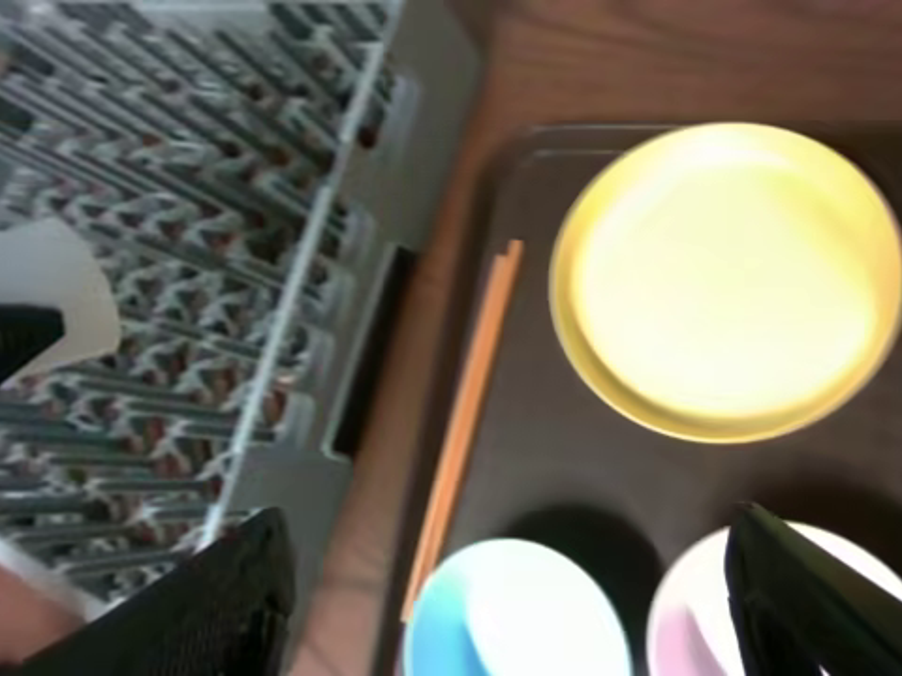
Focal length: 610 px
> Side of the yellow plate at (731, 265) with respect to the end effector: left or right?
right
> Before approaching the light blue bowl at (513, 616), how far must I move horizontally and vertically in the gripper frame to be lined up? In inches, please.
0.3 in to the right and 8.9 in down
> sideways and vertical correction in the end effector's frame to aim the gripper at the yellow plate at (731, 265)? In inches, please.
5.3 in to the right and 1.6 in down
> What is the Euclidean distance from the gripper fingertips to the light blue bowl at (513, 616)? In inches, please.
around 11.4 in
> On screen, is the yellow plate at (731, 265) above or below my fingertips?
above
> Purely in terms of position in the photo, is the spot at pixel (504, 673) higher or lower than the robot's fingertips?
lower
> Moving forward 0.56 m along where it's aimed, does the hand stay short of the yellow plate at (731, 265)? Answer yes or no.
no
